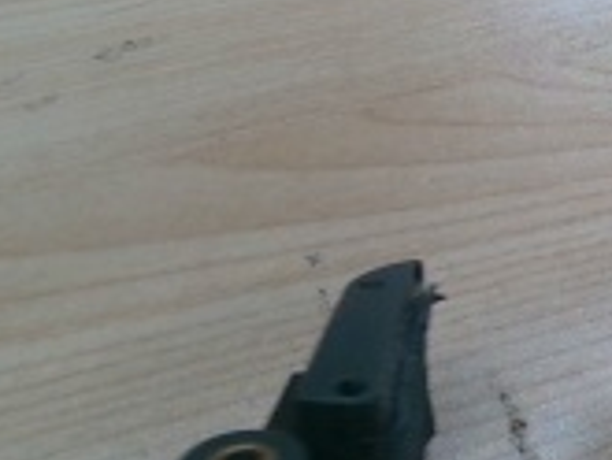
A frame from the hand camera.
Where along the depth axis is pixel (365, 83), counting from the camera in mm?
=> 153
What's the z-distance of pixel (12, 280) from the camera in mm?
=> 136
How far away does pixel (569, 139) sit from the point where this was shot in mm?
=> 142
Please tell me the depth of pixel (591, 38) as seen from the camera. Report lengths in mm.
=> 155
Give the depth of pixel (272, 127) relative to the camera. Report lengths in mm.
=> 149
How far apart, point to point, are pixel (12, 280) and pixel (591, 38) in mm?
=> 113
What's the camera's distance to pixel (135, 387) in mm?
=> 124
